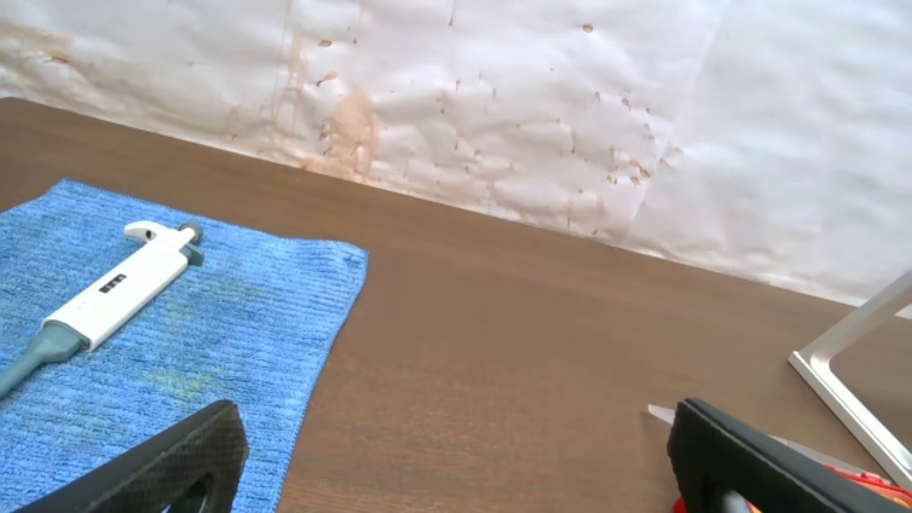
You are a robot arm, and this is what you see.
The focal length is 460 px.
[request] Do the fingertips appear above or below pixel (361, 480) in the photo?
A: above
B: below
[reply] A
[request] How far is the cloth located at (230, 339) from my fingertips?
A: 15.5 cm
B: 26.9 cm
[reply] B
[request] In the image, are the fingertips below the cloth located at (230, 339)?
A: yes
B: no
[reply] A
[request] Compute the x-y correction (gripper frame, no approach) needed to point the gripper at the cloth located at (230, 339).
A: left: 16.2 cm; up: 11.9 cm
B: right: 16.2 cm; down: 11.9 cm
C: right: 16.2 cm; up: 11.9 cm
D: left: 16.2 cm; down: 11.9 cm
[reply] D
